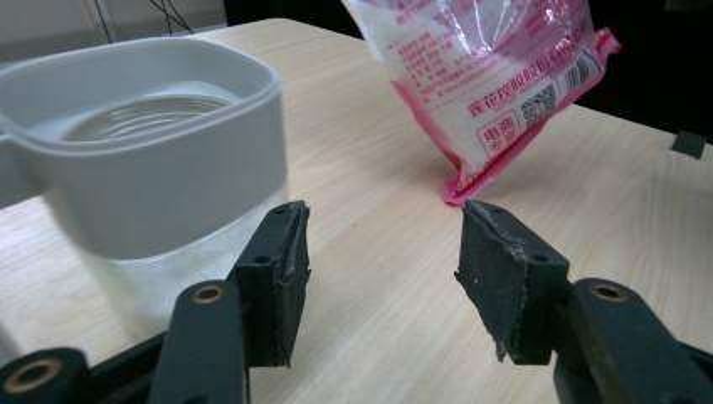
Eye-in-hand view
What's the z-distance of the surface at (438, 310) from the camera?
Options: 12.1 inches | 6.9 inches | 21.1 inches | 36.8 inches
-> 6.9 inches
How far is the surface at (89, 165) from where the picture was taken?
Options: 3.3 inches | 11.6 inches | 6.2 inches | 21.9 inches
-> 3.3 inches
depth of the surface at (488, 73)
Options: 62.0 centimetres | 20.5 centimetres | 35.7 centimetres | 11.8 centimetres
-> 20.5 centimetres
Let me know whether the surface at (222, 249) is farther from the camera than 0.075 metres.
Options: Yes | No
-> Yes
